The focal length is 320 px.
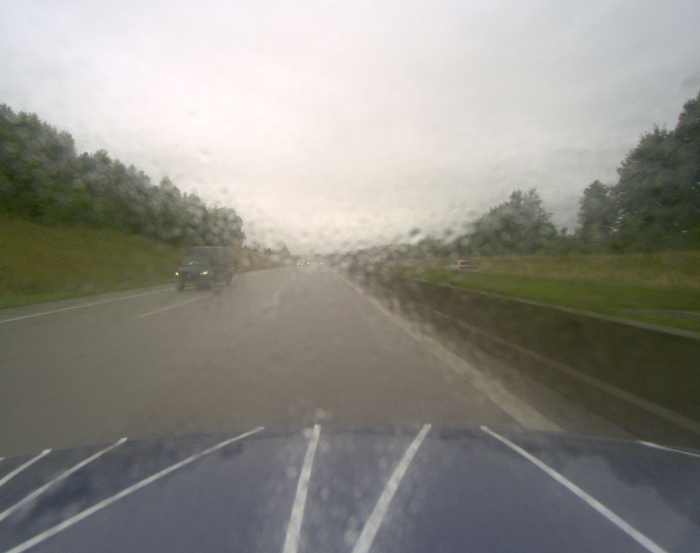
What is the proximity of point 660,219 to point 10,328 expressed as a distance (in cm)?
6297

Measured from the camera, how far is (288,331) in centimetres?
753

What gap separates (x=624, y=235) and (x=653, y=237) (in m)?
4.89

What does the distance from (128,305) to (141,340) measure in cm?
737

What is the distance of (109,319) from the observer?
938cm

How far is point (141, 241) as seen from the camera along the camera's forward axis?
40.1 meters

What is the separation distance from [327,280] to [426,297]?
1708 centimetres

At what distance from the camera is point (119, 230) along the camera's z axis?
125 feet

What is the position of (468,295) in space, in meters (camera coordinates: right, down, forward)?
(2.26, 0.37, 6.70)

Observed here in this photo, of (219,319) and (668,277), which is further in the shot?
(668,277)

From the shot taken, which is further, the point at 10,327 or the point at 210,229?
the point at 210,229

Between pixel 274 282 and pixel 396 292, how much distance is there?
14.6 meters

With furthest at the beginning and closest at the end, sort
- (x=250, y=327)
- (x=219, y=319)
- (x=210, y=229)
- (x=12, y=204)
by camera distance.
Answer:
(x=210, y=229)
(x=12, y=204)
(x=219, y=319)
(x=250, y=327)

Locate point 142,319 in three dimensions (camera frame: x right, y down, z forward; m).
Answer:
(-6.30, 1.30, 9.21)

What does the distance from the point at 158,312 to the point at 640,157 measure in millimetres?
64253

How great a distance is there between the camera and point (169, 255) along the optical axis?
1545 inches

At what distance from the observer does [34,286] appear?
639 inches

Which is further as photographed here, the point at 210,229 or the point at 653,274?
the point at 210,229

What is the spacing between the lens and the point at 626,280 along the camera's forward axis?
28517 mm

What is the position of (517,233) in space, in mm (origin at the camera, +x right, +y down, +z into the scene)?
(33162, -8695, 69087)

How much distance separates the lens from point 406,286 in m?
10.3

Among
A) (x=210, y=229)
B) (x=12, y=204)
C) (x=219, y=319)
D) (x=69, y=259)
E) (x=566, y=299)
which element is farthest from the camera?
(x=210, y=229)

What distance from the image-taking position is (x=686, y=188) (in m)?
45.9
